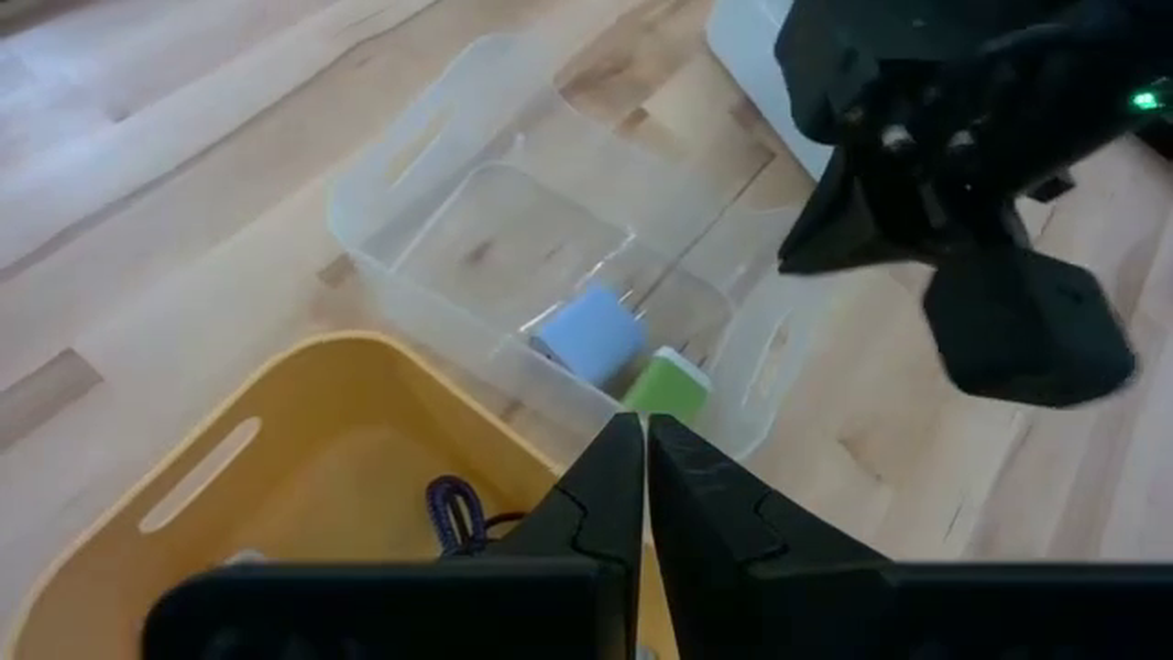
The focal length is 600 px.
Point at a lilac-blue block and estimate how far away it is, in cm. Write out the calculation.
Pixel: (592, 336)
Opposite edges: (563, 307), (620, 369)
Size in the image = sqrt((620 - 563)**2 + (369 - 307)**2) = 84 px
Real size ~ 4.1 cm
Distance = focal length * real size / size in the image = 600 * 4.1 / 84 = 29.3 cm
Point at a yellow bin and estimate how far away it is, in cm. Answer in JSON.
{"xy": [295, 477], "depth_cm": 25.9}
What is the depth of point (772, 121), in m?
0.40
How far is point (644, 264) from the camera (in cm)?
34.6
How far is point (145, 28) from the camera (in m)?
0.33
